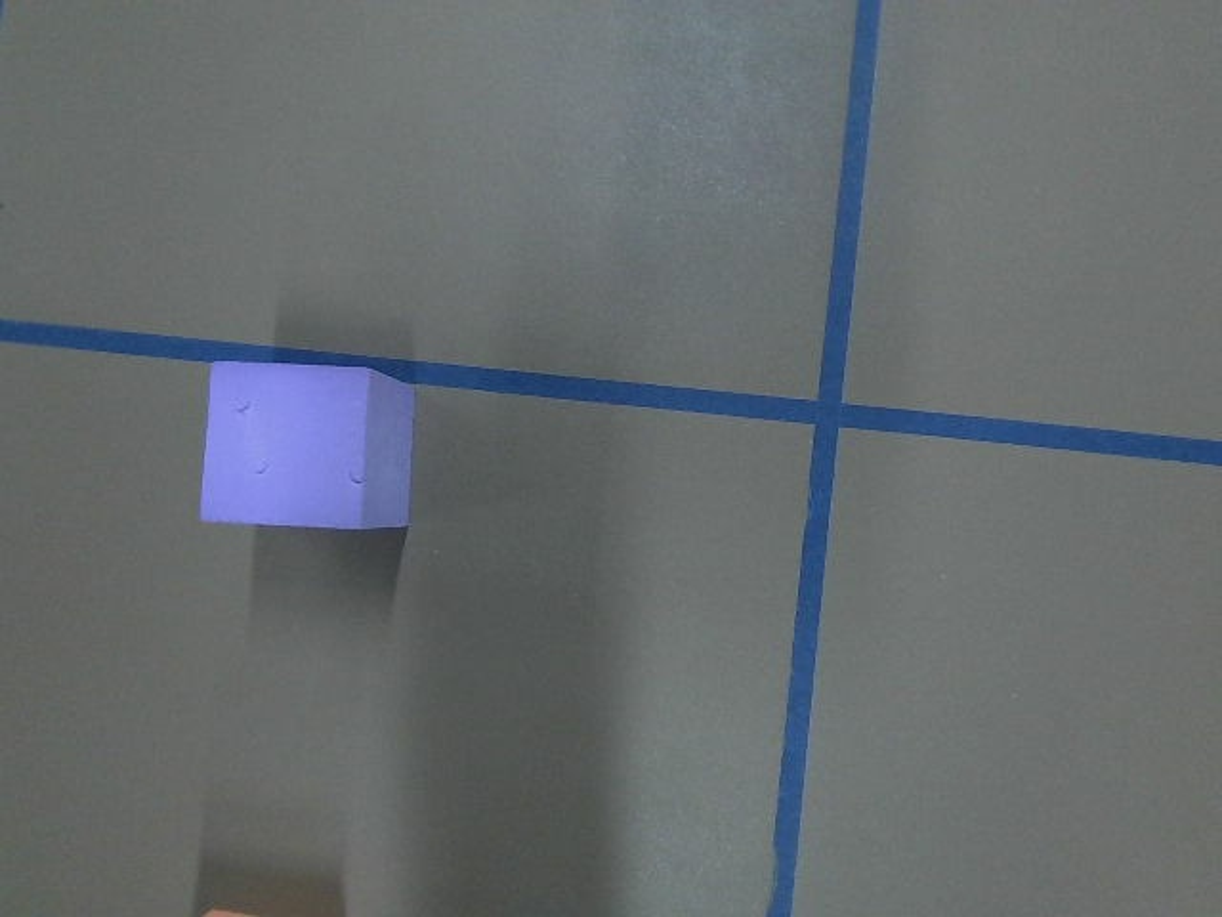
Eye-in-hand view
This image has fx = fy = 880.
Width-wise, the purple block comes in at 79 millimetres.
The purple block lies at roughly 327 millimetres from the camera.
